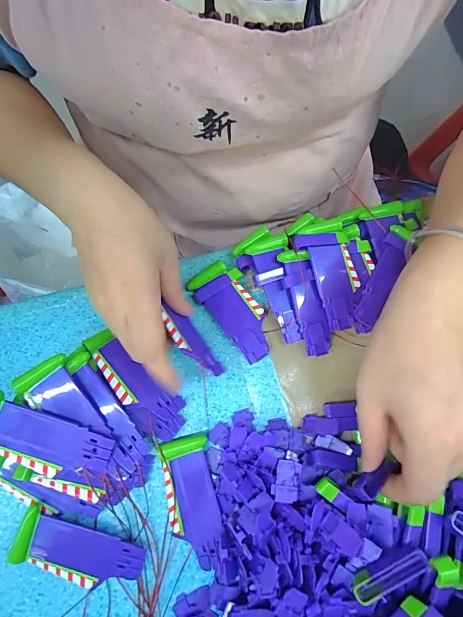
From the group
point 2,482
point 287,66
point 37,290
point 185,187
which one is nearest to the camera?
point 287,66

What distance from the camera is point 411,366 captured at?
18.8cm

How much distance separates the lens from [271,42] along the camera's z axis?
0.616ft

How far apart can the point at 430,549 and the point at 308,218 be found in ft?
0.841

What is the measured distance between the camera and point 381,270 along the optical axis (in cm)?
28.1

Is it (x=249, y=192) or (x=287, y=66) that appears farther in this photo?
(x=249, y=192)

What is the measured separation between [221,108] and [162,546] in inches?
12.31

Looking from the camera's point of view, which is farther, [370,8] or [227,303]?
[227,303]

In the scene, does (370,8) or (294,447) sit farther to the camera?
(294,447)

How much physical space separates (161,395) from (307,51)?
0.249 metres

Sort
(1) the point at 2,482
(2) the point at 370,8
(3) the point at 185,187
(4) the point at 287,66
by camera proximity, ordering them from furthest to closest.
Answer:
(3) the point at 185,187 → (1) the point at 2,482 → (4) the point at 287,66 → (2) the point at 370,8

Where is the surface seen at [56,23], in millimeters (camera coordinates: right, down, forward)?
(-100, -163, 190)

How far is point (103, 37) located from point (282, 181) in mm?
179

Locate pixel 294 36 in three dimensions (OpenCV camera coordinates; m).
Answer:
(0.035, -0.151, 0.183)

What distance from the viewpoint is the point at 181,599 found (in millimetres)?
232

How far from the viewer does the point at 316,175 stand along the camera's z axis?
12.54 inches

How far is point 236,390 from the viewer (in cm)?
27.3

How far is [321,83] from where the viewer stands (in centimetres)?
20.5

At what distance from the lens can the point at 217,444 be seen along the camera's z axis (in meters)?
0.257

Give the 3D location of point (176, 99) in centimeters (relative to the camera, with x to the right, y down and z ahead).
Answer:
(-3.6, -13.5, 21.5)

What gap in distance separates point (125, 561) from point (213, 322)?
0.606 ft

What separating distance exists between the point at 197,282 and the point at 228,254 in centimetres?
4.3

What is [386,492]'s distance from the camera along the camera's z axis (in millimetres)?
212
